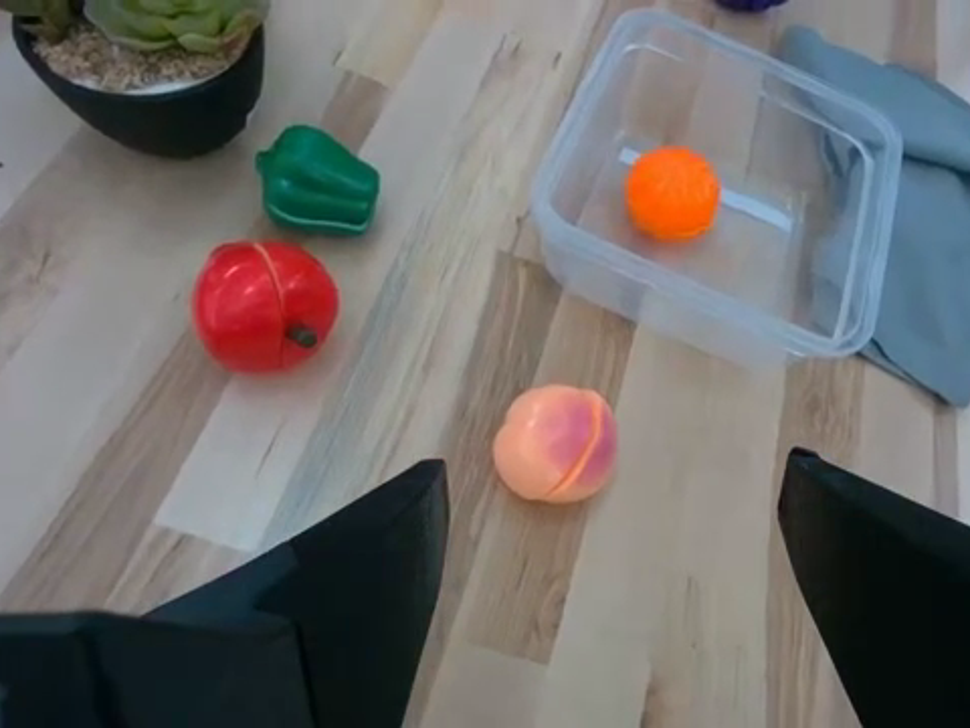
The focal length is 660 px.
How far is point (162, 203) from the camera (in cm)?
32.5
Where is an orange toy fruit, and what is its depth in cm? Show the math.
Pixel: (671, 185)
Opposite edges: (627, 195), (720, 195)
Size in the image = 720 - 627 = 93 px
Actual size ~ 5.0 cm
Depth = focal length * actual size / size in the image = 660 * 5.0 / 93 = 35.5 cm
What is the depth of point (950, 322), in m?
0.381
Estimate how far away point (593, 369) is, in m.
0.336
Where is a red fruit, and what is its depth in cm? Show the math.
Pixel: (267, 290)
Opposite edges: (265, 241), (265, 371)
Size in the image = 371 - 241 = 130 px
Actual size ~ 5.5 cm
Depth = focal length * actual size / size in the image = 660 * 5.5 / 130 = 27.9 cm
